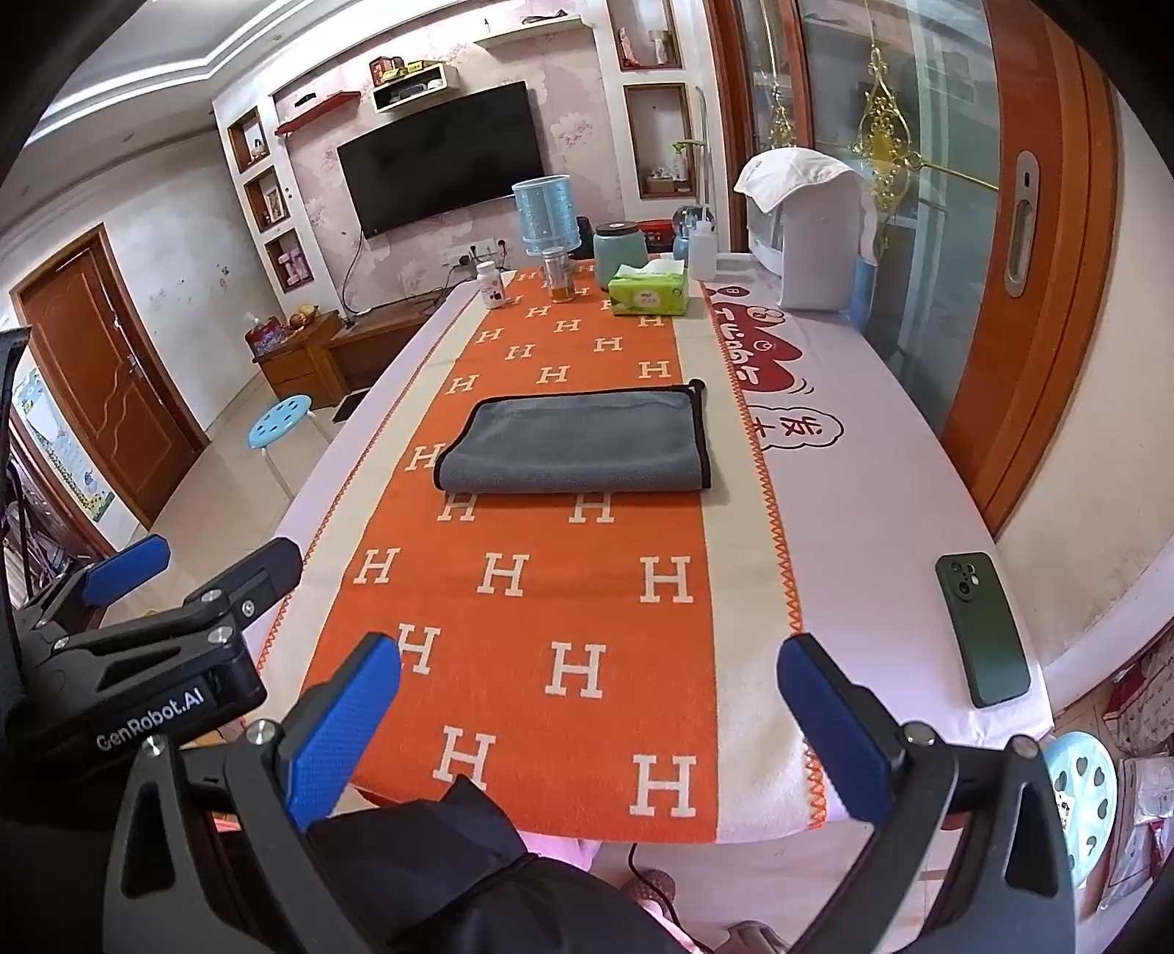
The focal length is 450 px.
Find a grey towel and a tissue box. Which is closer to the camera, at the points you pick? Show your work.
Grey towel: pixel (633, 439), depth ~ 49.3 cm
Tissue box: pixel (654, 289), depth ~ 70.6 cm
Depths: 49.3 < 70.6
Closer: grey towel
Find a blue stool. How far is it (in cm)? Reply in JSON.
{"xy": [287, 412], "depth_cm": 142.2}
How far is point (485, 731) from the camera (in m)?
0.306
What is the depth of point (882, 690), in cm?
27.2
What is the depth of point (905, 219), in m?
0.521
